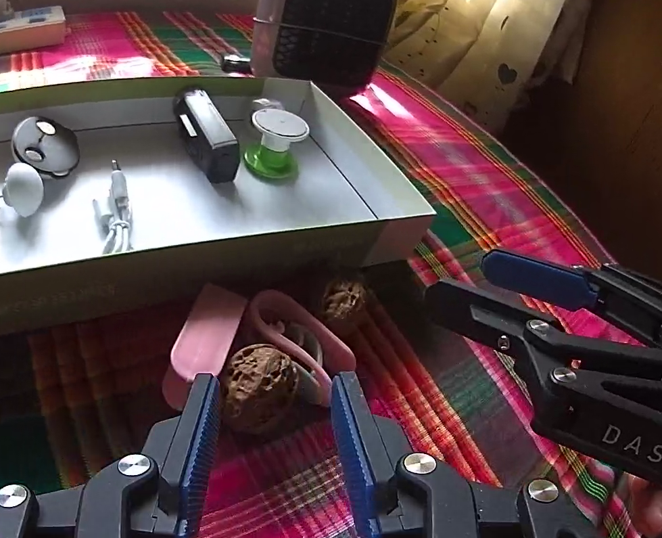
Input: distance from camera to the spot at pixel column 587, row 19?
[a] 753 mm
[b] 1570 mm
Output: [a]
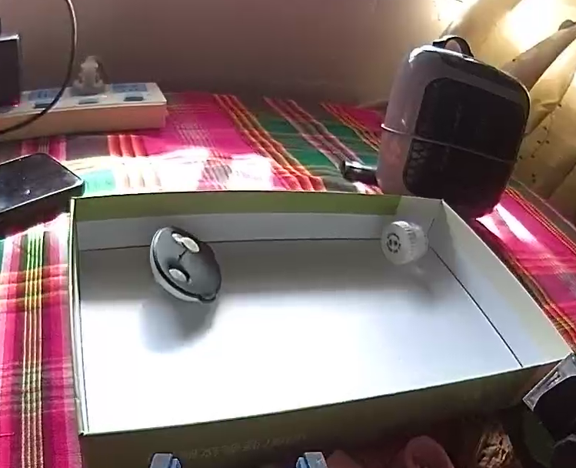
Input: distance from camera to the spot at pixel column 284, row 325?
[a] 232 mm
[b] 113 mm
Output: [a]
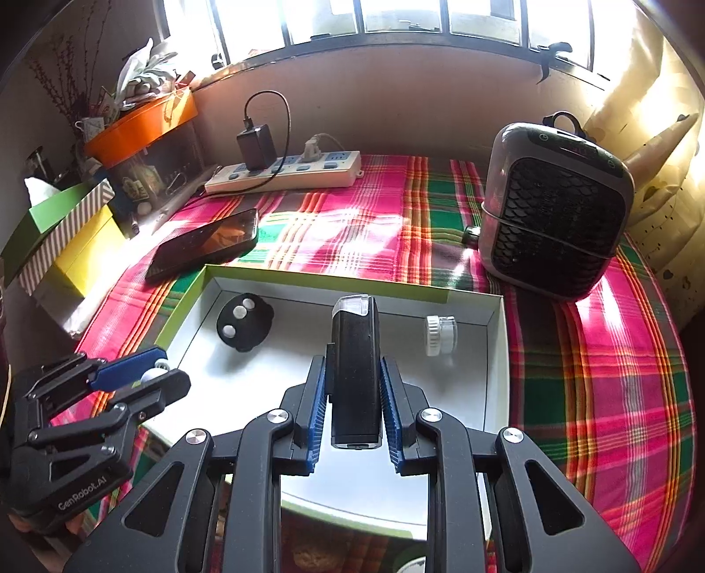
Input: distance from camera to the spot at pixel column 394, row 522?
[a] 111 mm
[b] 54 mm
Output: [a]
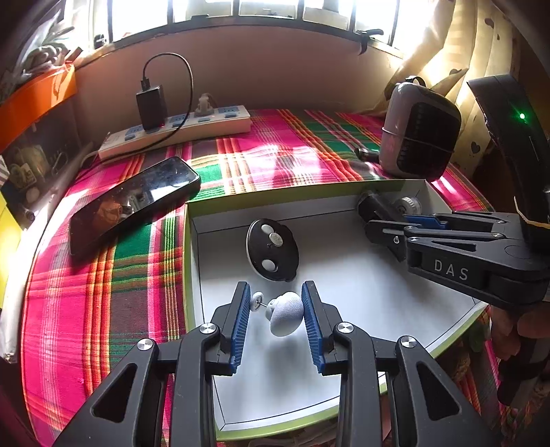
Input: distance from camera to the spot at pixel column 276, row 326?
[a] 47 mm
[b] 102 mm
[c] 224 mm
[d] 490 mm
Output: [b]
